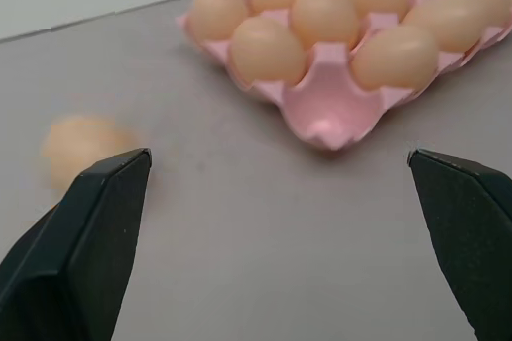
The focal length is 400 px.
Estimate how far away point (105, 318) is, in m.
0.070
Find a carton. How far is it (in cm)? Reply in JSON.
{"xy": [334, 112], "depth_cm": 20.9}
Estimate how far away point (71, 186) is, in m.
0.072
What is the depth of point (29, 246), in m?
0.062
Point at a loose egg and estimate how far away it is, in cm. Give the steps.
Location: (83, 146)
Endpoints: (47, 166), (115, 122)
Apparent span = √((115 - 47)² + (166 - 122)²) = 81 px
True span ≈ 3.4 cm
Depth = focal length · true span / apparent span = 400 · 3.4 / 81 = 16.8 cm
